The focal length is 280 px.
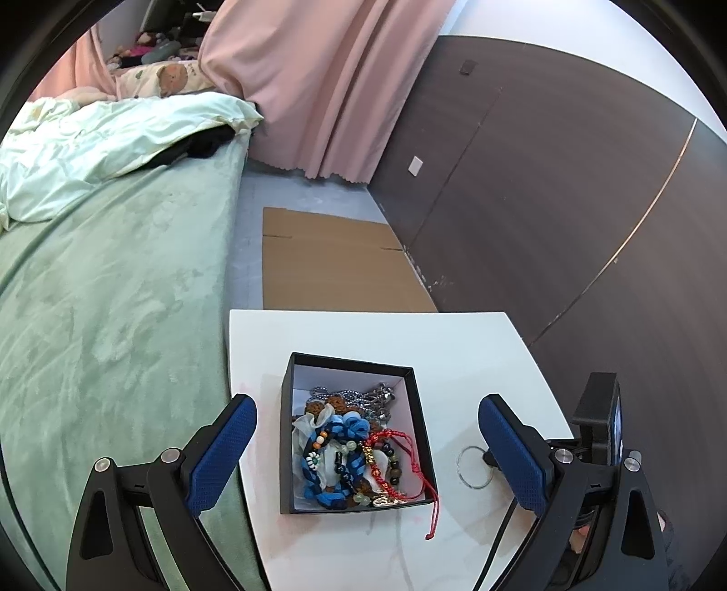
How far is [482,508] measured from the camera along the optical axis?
223mm

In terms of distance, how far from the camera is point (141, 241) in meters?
0.282

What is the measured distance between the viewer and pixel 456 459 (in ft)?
0.841

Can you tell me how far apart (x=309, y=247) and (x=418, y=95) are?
1114mm

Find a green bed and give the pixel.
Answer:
(100,296)

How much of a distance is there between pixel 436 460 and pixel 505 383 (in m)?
0.174

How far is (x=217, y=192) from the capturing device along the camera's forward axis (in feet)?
1.402

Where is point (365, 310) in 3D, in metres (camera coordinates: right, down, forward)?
(0.001, -0.019, 1.014)

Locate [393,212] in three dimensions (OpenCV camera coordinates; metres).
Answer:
(0.152, -0.572, 1.478)

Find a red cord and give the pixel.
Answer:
(436, 513)

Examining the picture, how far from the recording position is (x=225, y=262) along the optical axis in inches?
13.46

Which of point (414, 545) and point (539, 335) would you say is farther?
point (539, 335)

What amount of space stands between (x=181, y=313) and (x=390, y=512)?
0.926 feet

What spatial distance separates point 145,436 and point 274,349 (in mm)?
154

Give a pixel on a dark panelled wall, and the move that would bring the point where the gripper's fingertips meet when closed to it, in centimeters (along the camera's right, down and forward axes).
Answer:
(567,204), offset (59.5, -36.2, 48.7)

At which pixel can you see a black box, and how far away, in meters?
(352, 436), 0.208 meters

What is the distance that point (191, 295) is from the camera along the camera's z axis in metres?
0.270

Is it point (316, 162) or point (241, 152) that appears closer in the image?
point (241, 152)

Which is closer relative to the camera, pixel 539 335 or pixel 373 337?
pixel 373 337

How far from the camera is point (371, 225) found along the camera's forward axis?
1445mm

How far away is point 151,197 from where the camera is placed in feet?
1.127
